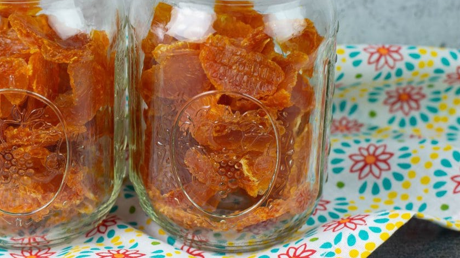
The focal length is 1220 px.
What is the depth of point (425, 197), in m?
0.532
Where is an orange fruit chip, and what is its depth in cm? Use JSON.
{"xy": [239, 68], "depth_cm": 45.3}
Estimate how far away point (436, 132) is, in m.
0.580
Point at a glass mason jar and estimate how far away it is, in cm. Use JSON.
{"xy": [231, 62], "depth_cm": 45.3}
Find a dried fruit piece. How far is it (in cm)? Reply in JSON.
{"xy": [233, 170], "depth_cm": 46.9}
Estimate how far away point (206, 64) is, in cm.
45.5
